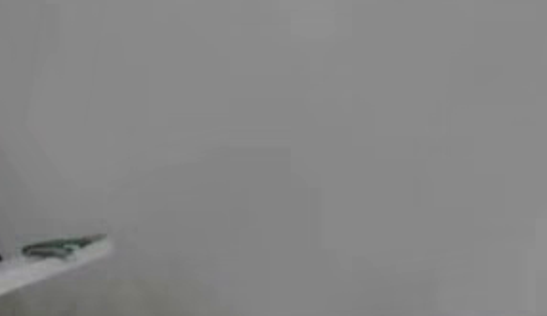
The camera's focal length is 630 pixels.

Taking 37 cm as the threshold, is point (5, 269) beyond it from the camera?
yes
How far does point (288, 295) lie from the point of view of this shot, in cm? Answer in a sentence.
The camera depth at point (288, 295) is 77.5 cm.
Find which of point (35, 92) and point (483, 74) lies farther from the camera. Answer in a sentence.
Of the two, point (35, 92) and point (483, 74), the farther is point (35, 92).
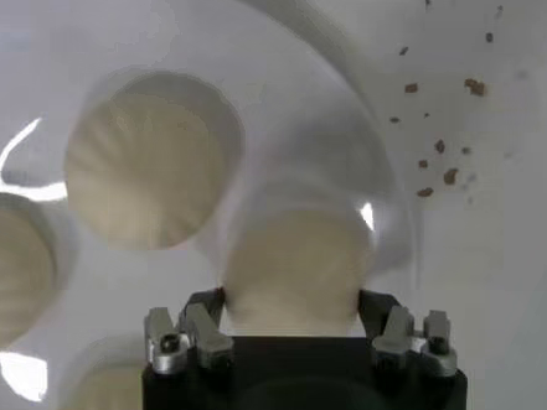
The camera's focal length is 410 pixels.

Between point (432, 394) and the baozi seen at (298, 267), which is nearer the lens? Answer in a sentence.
Comparing how far the baozi seen at (298, 267) and point (432, 394) are from the camera, the nearer is point (432, 394).
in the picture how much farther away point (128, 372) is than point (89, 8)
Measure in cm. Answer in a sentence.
The depth offset of point (128, 372) relative to point (89, 8) is 4.6 cm.
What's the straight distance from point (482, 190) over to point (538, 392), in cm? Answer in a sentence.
The direct distance between point (482, 190) and point (538, 392) works out to 16.6 cm.
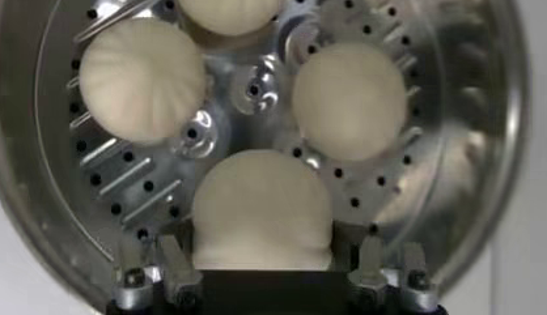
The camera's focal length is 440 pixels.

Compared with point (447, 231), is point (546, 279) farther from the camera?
yes
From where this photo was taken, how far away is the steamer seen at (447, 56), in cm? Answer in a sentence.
Along the camera's viewing axis, the steamer seen at (447, 56) is 28.6 cm out.
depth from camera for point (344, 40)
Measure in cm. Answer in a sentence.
Point (344, 40) has a depth from the camera of 29.2 cm.
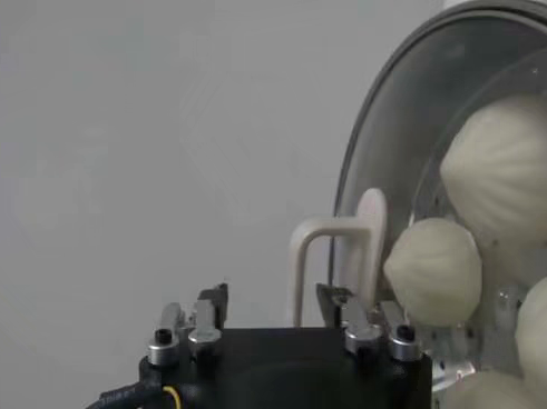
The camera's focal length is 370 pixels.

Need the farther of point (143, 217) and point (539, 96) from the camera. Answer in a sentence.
From the camera's viewpoint, the farther of point (143, 217) and point (539, 96) is point (143, 217).
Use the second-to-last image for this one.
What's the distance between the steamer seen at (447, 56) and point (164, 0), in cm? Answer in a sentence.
The steamer seen at (447, 56) and point (164, 0) sit about 18.9 cm from each other.
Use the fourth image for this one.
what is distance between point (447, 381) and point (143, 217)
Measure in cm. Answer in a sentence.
A straight line from point (447, 381) to point (143, 217) would be 38.4 cm long.
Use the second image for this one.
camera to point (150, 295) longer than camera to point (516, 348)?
no
